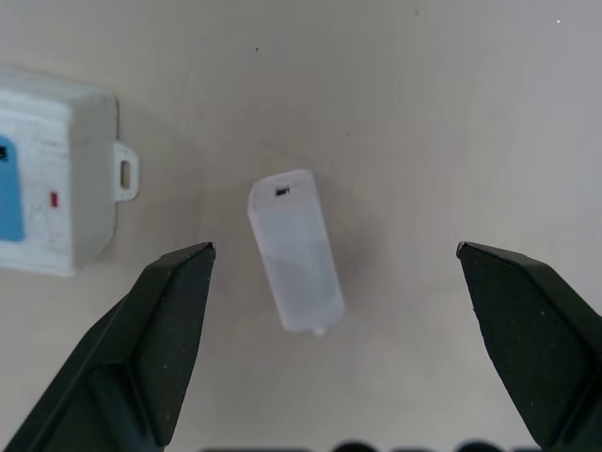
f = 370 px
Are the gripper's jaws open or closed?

The gripper's jaws are open.

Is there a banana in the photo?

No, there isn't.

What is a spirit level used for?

A spirit level is used to check whether a surface is perfectly horizontal or vertical.

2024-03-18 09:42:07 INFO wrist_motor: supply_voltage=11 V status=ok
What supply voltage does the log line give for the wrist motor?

The supply voltage is 11 V.

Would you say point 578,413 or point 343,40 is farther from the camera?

point 343,40

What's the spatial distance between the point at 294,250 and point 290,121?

4.5 cm

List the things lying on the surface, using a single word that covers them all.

Gadgets

